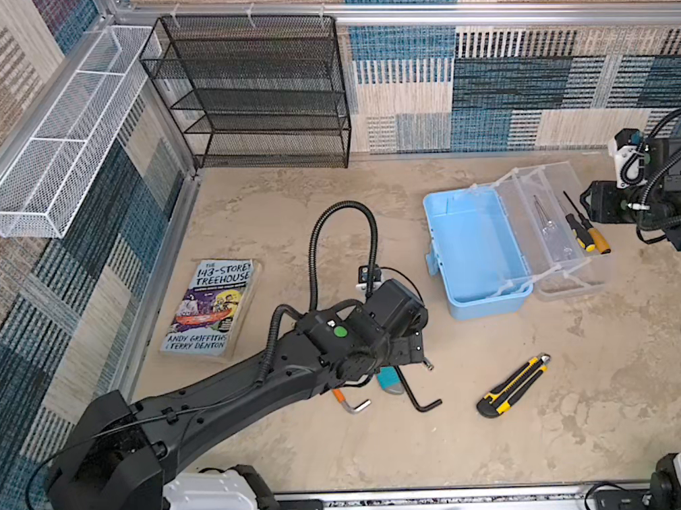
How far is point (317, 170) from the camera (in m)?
1.216
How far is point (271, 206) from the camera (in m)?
1.151
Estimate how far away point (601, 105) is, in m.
1.183
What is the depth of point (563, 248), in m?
0.920
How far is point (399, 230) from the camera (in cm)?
106.8
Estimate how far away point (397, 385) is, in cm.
87.7
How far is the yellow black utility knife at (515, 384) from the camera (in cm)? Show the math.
Opposite edges: (483, 416), (547, 353)
Real size: about 16.2 cm
Apparent size = sqrt((547 - 483)^2 + (416 - 353)^2) = 90 px
Focal length: about 510 px
Distance from the camera = focal length * real size / apparent size = 510 * 16.2 / 90 = 91.8 cm
